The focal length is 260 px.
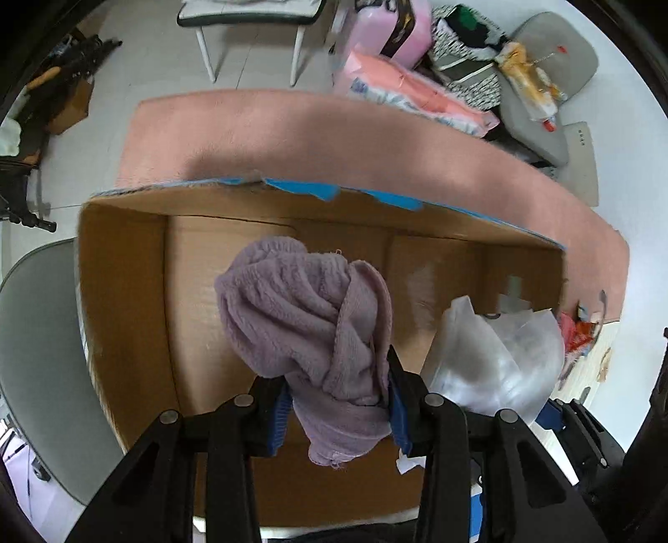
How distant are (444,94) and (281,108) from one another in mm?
693

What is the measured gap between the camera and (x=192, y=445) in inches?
2.42

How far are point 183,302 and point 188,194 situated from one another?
121mm

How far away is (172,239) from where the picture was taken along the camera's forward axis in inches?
7.14

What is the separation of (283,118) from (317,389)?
0.707ft

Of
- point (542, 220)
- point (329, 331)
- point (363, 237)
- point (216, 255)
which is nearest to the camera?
point (329, 331)

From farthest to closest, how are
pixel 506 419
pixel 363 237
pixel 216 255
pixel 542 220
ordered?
pixel 542 220, pixel 363 237, pixel 216 255, pixel 506 419

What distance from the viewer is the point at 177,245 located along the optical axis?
183mm

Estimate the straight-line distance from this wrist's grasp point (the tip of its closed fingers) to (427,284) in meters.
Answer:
0.141

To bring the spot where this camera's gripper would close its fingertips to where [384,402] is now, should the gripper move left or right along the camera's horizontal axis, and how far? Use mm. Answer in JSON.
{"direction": "right", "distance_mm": 20}

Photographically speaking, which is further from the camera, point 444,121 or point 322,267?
point 444,121

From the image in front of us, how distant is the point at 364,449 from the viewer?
0.098 meters

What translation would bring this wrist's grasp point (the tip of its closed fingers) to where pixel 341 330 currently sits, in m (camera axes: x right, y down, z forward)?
(0.002, -0.018, -0.040)

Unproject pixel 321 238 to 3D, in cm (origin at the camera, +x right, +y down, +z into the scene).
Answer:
(-1.2, -3.7, 20.9)

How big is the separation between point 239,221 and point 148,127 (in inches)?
5.85

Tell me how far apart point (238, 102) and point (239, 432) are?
24.8 cm

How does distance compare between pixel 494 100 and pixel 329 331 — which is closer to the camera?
pixel 329 331

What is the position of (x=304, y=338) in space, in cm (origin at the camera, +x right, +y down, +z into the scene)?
(-1.1, 2.0, 9.2)

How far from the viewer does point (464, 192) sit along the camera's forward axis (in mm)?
235

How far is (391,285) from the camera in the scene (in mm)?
228

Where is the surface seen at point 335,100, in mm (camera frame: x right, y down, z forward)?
(-1, -172, 196)

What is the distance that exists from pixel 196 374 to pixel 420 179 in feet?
0.932

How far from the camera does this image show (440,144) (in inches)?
8.73

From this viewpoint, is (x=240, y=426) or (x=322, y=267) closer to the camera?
(x=240, y=426)

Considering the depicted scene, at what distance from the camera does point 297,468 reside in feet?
0.676

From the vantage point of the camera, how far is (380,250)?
0.220 m

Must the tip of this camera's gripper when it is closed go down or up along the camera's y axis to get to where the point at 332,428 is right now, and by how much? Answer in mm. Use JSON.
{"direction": "down", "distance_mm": 24}
